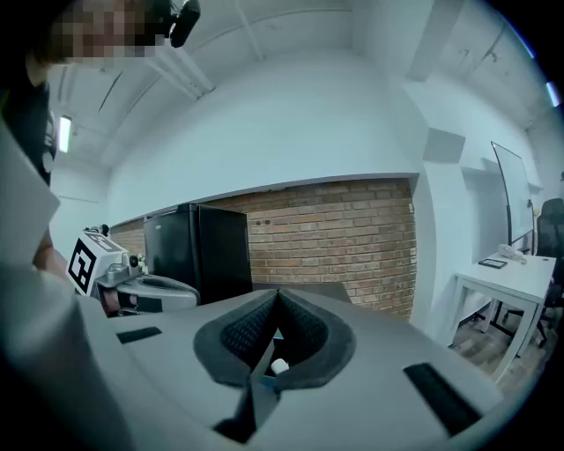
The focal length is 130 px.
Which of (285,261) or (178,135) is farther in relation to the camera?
(178,135)

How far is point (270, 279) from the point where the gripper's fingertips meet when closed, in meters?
0.905

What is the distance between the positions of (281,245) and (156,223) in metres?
0.739

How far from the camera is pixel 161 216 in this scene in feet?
1.442

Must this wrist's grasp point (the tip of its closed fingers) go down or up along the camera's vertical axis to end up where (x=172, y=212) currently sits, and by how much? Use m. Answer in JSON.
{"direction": "up", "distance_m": 0.089}

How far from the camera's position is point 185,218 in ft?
1.327

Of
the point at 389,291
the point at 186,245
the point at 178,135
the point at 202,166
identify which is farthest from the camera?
the point at 178,135

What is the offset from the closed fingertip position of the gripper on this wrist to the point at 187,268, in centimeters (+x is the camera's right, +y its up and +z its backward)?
(-32.1, -10.9, -29.5)

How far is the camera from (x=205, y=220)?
45.9 centimetres

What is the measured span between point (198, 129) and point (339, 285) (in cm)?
181.5

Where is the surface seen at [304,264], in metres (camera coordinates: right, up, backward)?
(0.165, -0.290, -0.882)

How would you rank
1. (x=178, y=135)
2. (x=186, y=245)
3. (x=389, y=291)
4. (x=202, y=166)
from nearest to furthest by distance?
(x=186, y=245)
(x=389, y=291)
(x=202, y=166)
(x=178, y=135)

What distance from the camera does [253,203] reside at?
1.003 meters

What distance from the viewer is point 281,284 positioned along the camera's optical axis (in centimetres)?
90.0

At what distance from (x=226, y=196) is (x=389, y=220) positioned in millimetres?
1195

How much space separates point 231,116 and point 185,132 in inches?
24.57

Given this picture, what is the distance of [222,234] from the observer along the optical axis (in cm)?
54.6

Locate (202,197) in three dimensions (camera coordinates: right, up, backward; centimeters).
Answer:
(-62.3, 19.7, -96.7)

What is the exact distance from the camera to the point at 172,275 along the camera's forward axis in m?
0.425

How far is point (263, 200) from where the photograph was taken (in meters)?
0.984

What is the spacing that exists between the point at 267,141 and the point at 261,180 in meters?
0.299

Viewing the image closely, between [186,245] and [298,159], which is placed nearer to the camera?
[186,245]

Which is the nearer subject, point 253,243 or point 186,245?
point 186,245

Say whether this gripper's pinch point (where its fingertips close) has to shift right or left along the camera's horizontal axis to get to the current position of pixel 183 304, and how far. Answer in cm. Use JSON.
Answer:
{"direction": "left", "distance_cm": 11.2}

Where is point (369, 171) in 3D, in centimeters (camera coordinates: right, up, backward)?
(54.0, 31.0, -69.1)

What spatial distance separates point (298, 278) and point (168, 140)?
207.2 centimetres

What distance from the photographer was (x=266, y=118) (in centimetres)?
87.5
